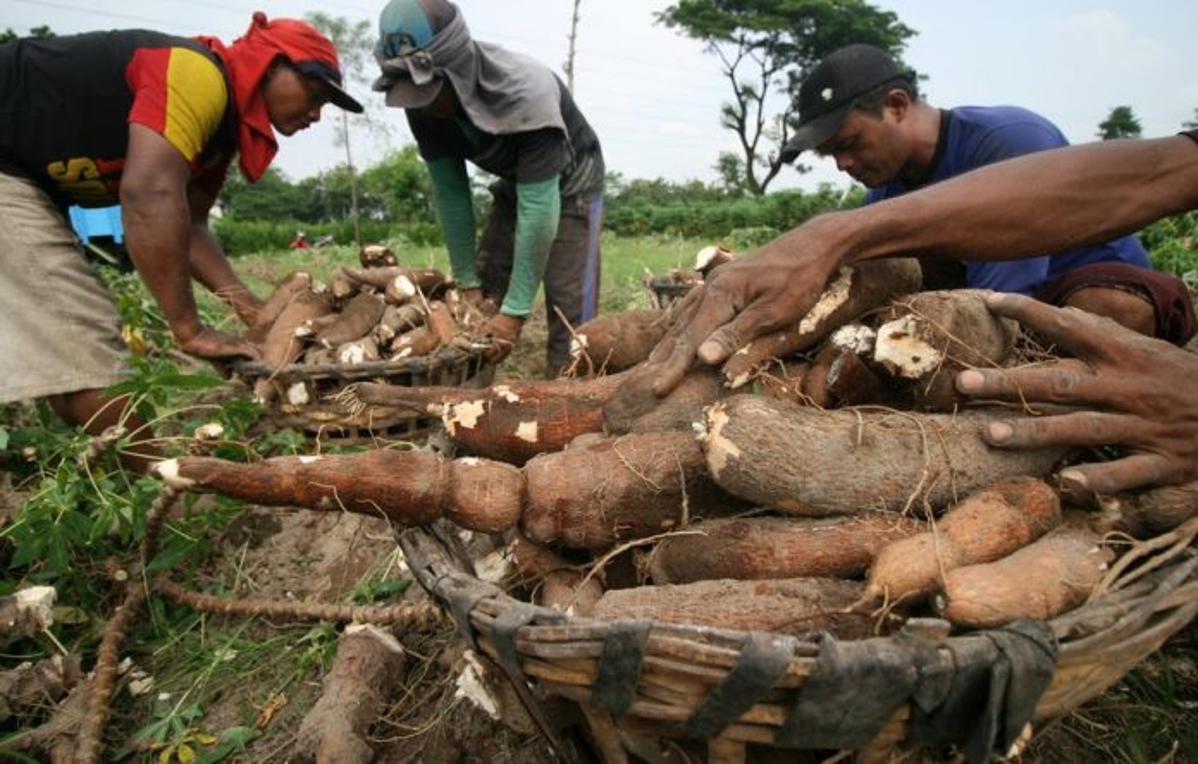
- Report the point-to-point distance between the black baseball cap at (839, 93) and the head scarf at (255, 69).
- 115 cm
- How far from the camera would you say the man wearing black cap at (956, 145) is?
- 156 cm
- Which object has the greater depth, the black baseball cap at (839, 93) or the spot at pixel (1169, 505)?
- the black baseball cap at (839, 93)
